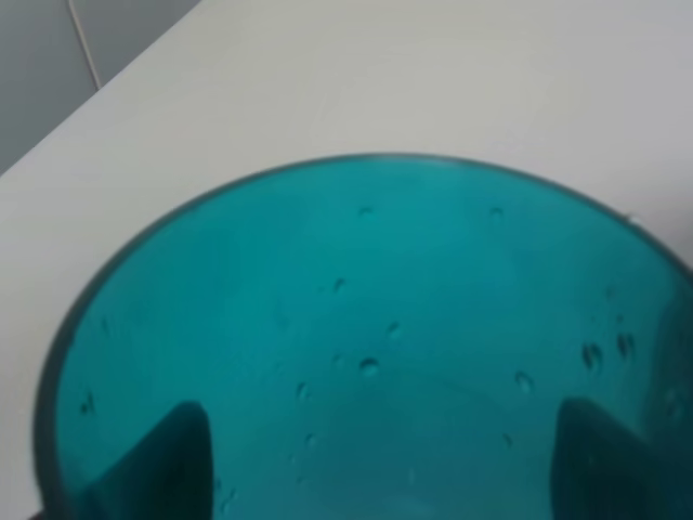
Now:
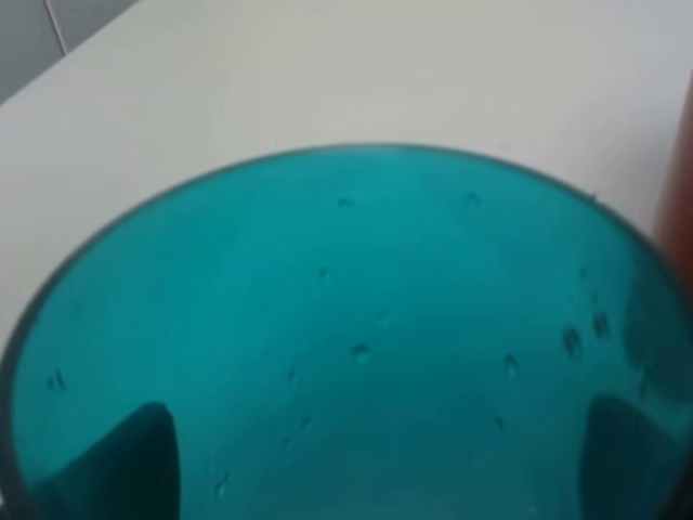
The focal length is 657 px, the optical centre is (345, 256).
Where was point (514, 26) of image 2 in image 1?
[537, 77]
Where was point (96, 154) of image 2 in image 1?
[130, 208]
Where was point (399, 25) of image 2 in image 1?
[422, 72]
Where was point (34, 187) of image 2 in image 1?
[70, 244]
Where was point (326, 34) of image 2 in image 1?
[351, 80]
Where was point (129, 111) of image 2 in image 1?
[160, 161]
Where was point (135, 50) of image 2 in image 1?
[166, 92]
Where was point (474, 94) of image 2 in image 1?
[496, 153]
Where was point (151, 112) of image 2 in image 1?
[181, 162]
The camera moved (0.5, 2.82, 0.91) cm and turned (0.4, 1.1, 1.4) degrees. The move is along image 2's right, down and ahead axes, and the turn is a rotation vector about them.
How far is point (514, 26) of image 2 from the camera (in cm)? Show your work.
In image 1: (537, 77)
Lens distortion: small
Without the rotation = (537, 77) rotated by (-0.4, -1.1, -1.4) degrees = (519, 78)
Disparity in y = 78 − 26 = 52 px
Pixels from centre = 78 − 256 = -178 px
Depth = (focal length × move down − pixels from centre × move ahead) ÷ disparity = (657 × 2.82 − (-178) × 0.91) ÷ 52 = (1852.74 − (-161.98)) ÷ 52 = 2014.72 ÷ 52 = 38.7 cm
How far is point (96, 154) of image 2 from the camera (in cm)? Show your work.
In image 1: (130, 208)
Lens distortion: small
Without the rotation = (130, 208) rotated by (-0.4, -1.1, -1.4) degrees = (115, 218)
Disparity in y = 218 − 154 = 64 px
Pixels from centre = 218 − 256 = -38 px
Depth = (focal length × move down − pixels from centre × move ahead) ÷ disparity = (657 × 2.82 − (-38) × 0.91) ÷ 64 = (1852.74 − (-34.58)) ÷ 64 = 1887.32 ÷ 64 = 29.5 cm
